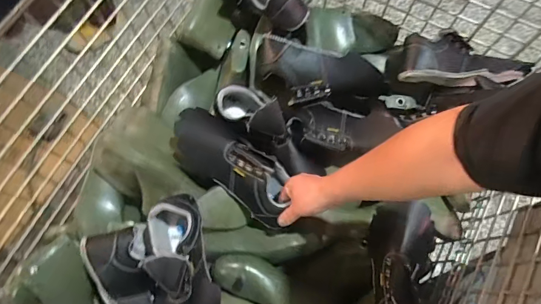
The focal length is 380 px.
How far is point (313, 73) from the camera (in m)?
0.77
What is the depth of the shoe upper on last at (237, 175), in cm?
74.3
